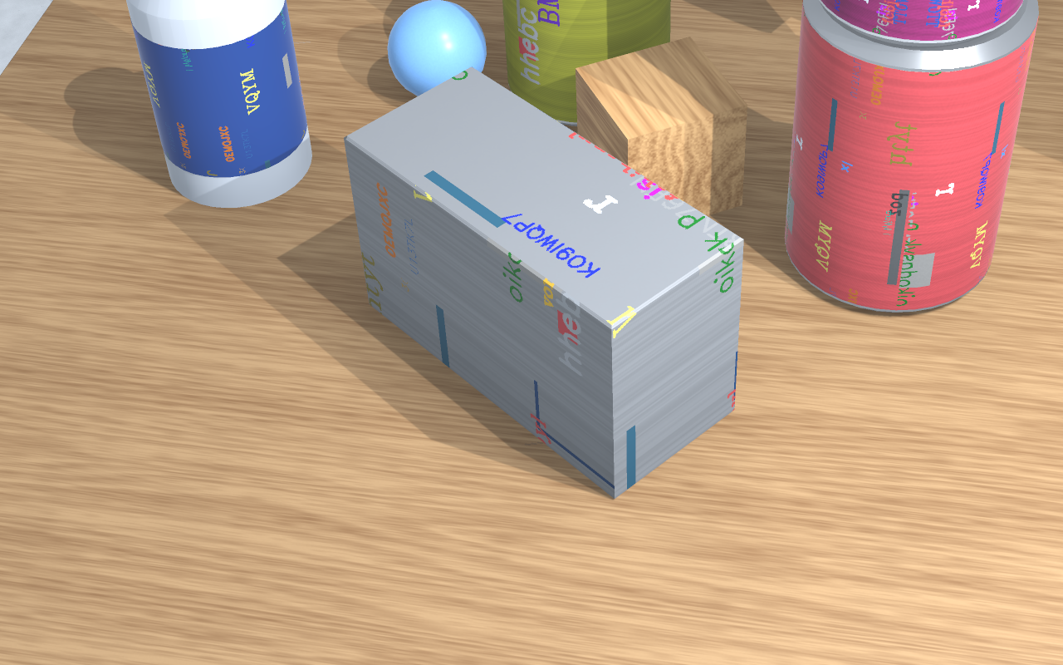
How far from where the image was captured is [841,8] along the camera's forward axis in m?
0.52

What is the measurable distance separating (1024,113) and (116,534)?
1.255ft

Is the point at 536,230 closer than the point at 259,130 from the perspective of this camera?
Yes

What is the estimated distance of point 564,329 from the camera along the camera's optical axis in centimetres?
51.0

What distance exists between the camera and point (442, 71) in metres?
0.67

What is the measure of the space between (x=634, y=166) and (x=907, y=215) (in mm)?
101

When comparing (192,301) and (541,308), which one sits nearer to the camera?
(541,308)

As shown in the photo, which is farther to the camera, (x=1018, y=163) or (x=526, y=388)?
(x=1018, y=163)

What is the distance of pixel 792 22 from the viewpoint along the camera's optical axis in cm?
72.6

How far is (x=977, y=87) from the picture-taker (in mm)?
528

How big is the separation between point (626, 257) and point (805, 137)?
0.10 metres

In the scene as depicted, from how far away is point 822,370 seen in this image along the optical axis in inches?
22.78

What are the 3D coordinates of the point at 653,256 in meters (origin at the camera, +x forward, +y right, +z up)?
(0.509, 0.036, 0.023)

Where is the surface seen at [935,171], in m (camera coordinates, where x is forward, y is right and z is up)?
(0.548, 0.130, 0.052)

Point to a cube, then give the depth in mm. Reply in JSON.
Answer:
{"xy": [668, 121], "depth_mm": 604}

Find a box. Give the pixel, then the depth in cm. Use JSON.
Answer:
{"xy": [549, 276], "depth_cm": 50.5}

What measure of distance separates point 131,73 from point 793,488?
13.67 inches

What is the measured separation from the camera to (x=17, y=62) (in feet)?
2.40

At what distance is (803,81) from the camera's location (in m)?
0.56
